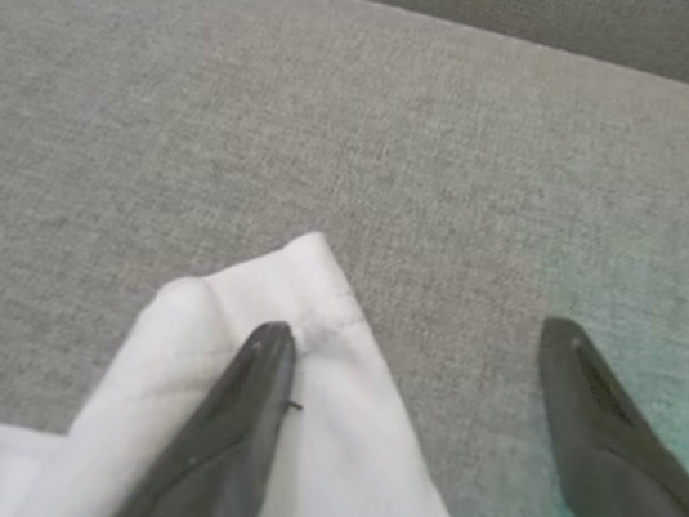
> Is it the case that the point at (269, 228) is closer to the camera than the point at (332, 50)?
Yes.
> What is the distance between the point at (269, 228) and the point at (465, 497), measured point to point? Answer in a sentence.
The distance is about 5.5 centimeters.
> Work out which of the point at (465, 497) and the point at (179, 119) is closer to the camera. Answer in a sentence.
The point at (465, 497) is in front.
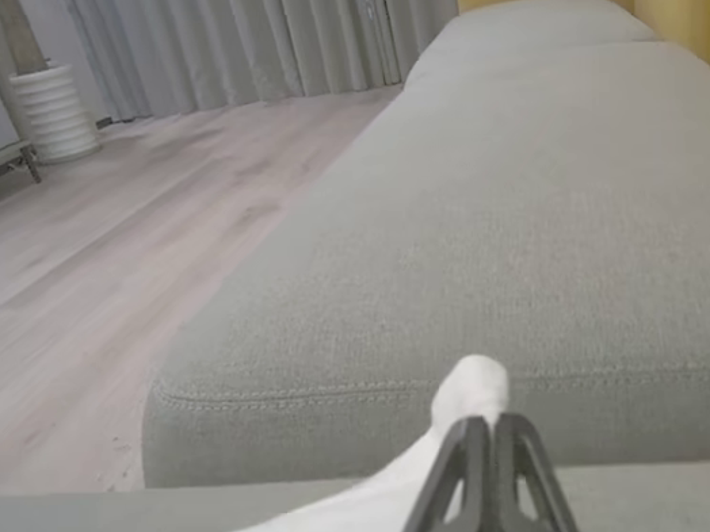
> Is it the case that the point at (558, 330) is closer to the camera than the point at (18, 42)?
Yes.
> What is the distance between the point at (671, 133) and the point at (335, 96), measured point to point? Answer in a sentence.
The distance is about 295.1 centimeters.
> Work out which of the point at (671, 133) and the point at (335, 96) is closer to the camera. Answer in a sentence.
The point at (671, 133) is in front.
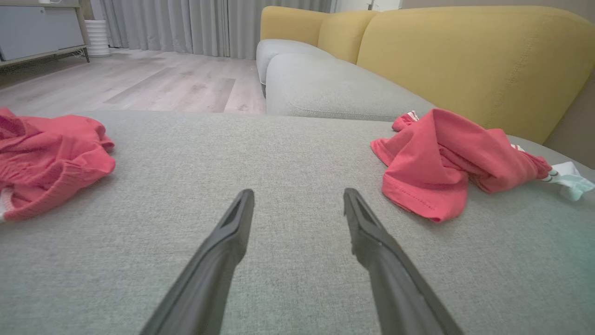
> Is it the case that the yellow backrest at (464, 61) is closer to the camera than the point at (231, 166)?
No.
> What is the distance between the point at (420, 251) and the yellow backrest at (464, 61), measured point to point? Answer in a sentence.
The distance is about 83.0 centimeters.
> Work out which of the point at (287, 182) and the point at (117, 94) is closer to the camera. Answer in a sentence.
The point at (287, 182) is in front.
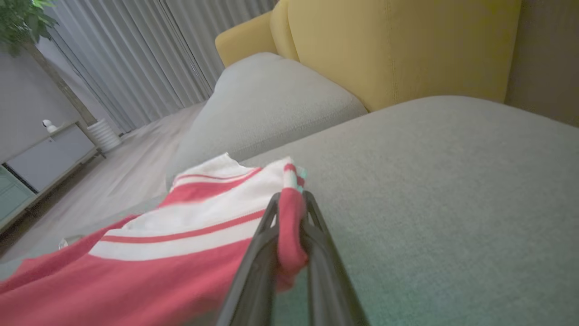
> Is it the case that the low cabinet at (50, 155) is closer to the camera than the point at (457, 157)?
No.
> What is the distance between the point at (320, 122) and the low cabinet at (50, 155), measured point to point? Answer in a sentence.
The distance is about 266.7 centimeters.
> Work out which of the point at (517, 133) and the point at (320, 122) is closer to the camera. Answer in a sentence.
The point at (517, 133) is in front.
